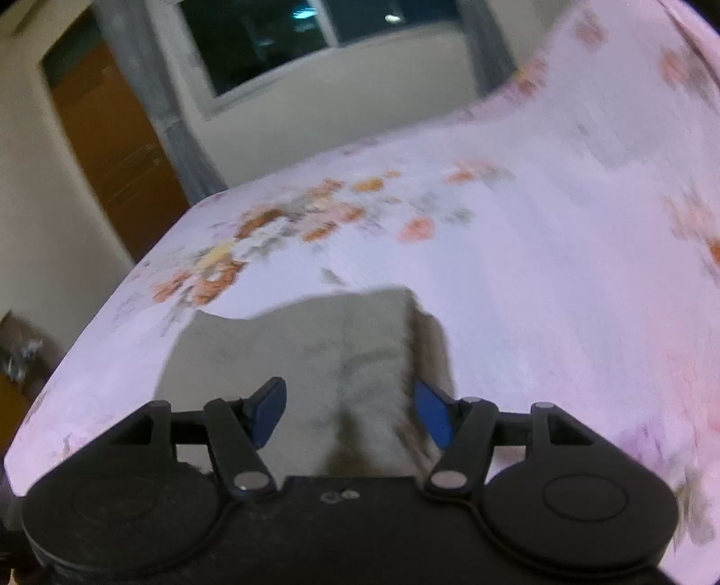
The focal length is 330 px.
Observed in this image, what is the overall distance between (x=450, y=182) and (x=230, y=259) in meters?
0.433

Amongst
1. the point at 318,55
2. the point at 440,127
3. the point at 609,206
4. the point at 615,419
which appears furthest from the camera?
the point at 318,55

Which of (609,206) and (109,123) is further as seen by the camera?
(109,123)

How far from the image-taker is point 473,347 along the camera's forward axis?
271 millimetres

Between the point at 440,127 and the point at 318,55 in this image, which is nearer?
the point at 440,127

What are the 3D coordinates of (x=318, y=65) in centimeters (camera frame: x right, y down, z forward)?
(-20.3, -136.3, 154.1)

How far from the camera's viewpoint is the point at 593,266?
28.1 centimetres

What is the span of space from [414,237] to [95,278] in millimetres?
2689

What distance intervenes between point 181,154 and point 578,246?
2.080 meters

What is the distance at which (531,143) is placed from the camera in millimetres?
548

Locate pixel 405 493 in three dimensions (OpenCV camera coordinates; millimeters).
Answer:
(9, 34, 54)

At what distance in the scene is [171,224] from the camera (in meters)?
2.127

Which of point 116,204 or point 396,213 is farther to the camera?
point 116,204

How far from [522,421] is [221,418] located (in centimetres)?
8.3

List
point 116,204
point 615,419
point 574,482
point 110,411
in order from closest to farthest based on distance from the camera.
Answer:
1. point 574,482
2. point 615,419
3. point 110,411
4. point 116,204

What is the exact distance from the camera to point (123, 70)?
130.0 centimetres

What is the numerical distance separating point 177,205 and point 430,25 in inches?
78.95

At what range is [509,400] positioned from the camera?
22.0 cm

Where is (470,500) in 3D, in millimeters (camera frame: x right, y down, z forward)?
(22, 36, 51)

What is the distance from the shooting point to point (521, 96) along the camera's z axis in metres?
0.691

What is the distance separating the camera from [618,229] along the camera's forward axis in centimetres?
30.3

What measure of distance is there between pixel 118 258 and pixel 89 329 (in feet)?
7.055

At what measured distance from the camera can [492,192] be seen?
45.9 centimetres
